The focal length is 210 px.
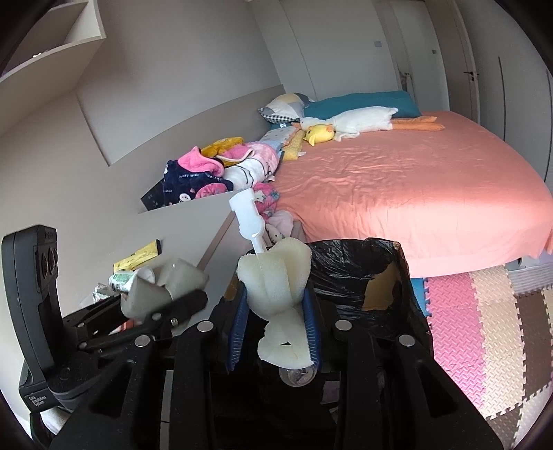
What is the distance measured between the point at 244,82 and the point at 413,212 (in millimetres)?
1622

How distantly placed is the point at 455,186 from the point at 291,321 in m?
0.929

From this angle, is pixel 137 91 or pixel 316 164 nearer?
pixel 137 91

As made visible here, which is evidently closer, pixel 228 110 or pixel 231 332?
pixel 231 332

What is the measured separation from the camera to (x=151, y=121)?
0.713 m

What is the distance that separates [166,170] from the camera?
0.713 metres

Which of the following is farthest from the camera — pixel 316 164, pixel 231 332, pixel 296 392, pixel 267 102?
pixel 267 102

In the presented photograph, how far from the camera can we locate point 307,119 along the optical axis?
1516 millimetres

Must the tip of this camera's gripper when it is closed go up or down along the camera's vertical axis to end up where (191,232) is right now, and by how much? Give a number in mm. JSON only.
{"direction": "up", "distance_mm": 39}

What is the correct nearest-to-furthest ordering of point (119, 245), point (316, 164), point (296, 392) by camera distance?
1. point (296, 392)
2. point (119, 245)
3. point (316, 164)

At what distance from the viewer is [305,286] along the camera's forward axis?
0.366 feet

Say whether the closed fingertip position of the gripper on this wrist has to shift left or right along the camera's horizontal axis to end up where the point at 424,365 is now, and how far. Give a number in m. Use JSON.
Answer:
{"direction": "right", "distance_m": 0.050}

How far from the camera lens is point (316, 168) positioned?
3.544 feet

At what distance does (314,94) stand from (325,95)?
0.143 meters

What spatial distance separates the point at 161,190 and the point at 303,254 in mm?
844

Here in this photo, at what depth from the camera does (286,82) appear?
7.576ft

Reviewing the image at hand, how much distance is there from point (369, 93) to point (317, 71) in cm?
109.3

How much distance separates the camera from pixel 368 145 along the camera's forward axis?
1.128 metres

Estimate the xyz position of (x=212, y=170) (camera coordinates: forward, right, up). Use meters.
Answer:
(0.698, -0.227, 0.220)

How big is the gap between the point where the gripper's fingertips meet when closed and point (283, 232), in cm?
63.4

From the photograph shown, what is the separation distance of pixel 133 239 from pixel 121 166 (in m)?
0.317

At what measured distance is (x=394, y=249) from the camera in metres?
0.318

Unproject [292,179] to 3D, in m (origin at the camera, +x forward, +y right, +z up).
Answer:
(1.055, 0.082, 0.274)

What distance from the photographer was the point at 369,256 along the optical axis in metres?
0.357

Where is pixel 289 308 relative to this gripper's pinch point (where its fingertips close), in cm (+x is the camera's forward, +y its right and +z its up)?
(-2.1, 0.6, -0.3)

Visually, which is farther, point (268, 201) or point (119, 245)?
point (268, 201)

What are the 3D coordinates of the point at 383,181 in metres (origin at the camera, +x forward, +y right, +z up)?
(0.818, 0.462, 0.221)
